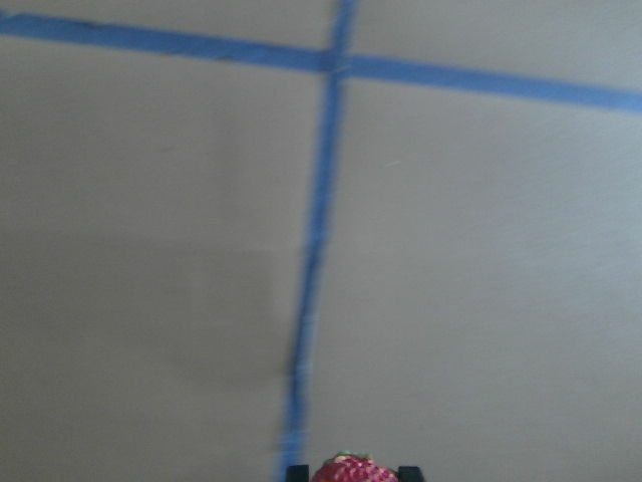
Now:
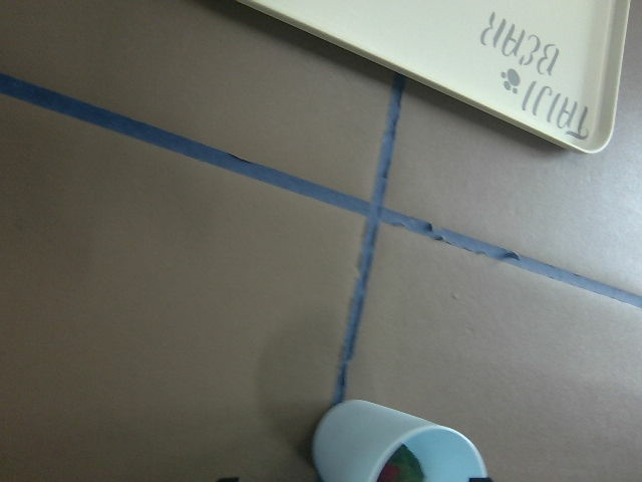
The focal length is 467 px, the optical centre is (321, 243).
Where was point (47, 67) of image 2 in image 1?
out of view
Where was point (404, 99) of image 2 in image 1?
out of view
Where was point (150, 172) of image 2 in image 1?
out of view
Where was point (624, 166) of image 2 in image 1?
out of view
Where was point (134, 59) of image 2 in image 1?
out of view
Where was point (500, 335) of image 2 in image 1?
out of view
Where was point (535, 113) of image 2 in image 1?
out of view
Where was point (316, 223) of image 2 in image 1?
out of view
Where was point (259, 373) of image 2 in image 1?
out of view
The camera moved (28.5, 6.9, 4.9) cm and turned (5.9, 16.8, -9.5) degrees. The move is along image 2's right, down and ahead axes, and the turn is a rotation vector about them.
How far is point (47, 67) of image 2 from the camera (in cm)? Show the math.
Match in image 1: out of view, so can't triangulate
Depth ≈ 24.4 cm
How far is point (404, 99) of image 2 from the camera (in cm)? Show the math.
Match in image 1: out of view, so can't triangulate
Depth ≈ 33.3 cm
